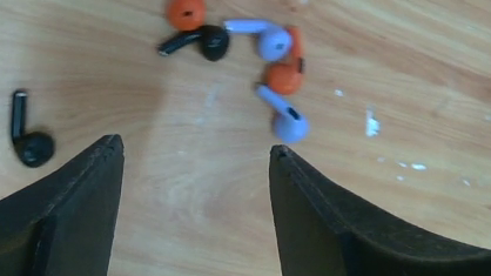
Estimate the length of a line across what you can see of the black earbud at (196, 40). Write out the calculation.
True size: about 2.6 cm
Edge pixels: (169, 38), (228, 44)
Size in the image = sqrt((228 - 169)^2 + (44 - 38)^2) = 59 px
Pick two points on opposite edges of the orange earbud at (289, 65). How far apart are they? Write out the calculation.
True size: about 2.8 cm
Edge pixels: (277, 93), (301, 39)
Size in the image = sqrt((301 - 277)^2 + (93 - 39)^2) = 59 px
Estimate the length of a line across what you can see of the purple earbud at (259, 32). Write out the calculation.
True size: about 2.6 cm
Edge pixels: (242, 19), (287, 54)
Size in the image = sqrt((287 - 242)^2 + (54 - 19)^2) = 57 px
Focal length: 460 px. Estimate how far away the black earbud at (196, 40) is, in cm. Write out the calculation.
Distance = focal length * true size / size in the image = 460 * 2.6 / 59 = 20.3 cm
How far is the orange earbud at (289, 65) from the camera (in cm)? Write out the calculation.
Distance = focal length * true size / size in the image = 460 * 2.8 / 59 = 21.8 cm
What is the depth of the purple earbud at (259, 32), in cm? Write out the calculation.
Distance = focal length * true size / size in the image = 460 * 2.6 / 57 = 21.0 cm
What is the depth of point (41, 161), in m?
0.196
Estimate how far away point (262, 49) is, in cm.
21.4
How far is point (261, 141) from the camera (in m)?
0.229
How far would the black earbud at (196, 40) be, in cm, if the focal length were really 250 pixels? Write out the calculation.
Distance = focal length * true size / size in the image = 250 * 2.6 / 59 = 11.0 cm
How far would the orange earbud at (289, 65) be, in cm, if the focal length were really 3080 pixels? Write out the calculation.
Distance = focal length * true size / size in the image = 3080 * 2.8 / 59 = 146.2 cm
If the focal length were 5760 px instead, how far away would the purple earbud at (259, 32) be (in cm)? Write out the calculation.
Distance = focal length * true size / size in the image = 5760 * 2.6 / 57 = 262.7 cm
